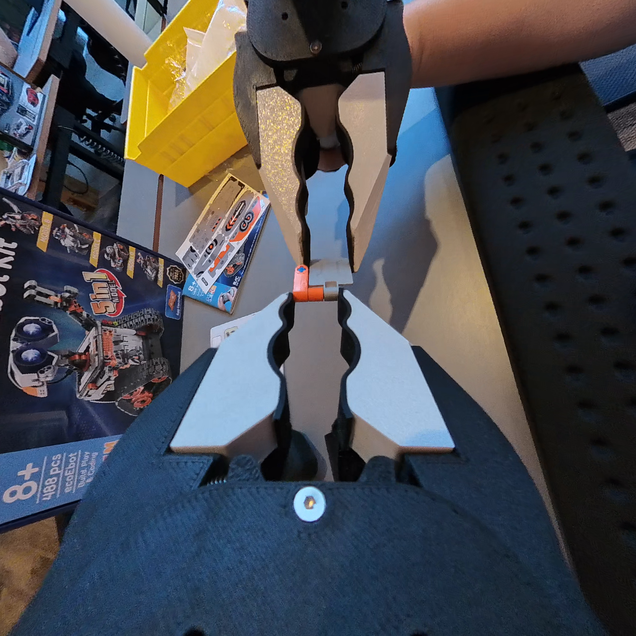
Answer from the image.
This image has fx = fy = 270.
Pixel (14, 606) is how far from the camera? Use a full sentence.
The depth of pixel (14, 606) is 1968 mm.

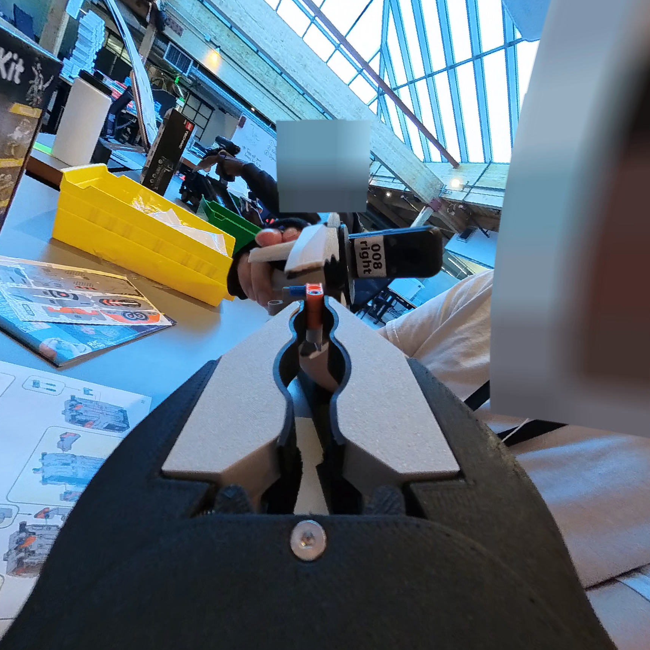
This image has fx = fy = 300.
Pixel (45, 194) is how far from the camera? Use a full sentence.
The depth of pixel (45, 194) is 557 mm.

